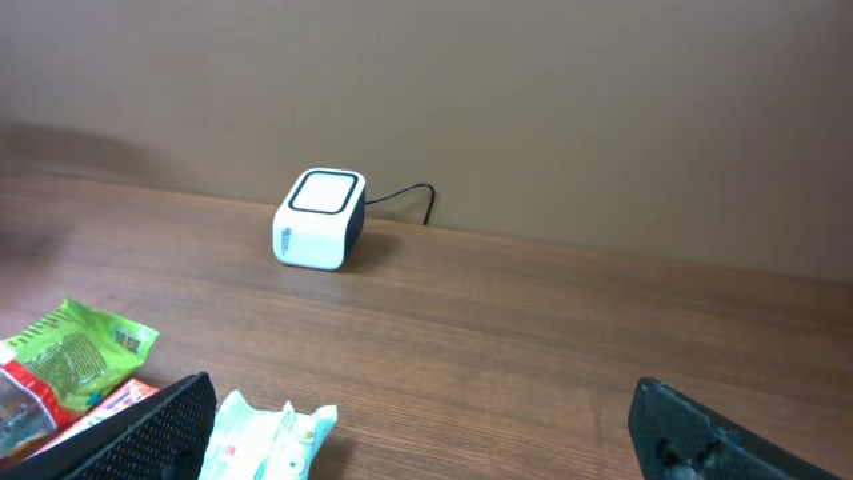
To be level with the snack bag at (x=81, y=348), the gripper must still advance 177 mm.
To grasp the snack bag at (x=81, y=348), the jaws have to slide left.
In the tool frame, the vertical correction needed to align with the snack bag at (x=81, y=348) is 131 mm down.
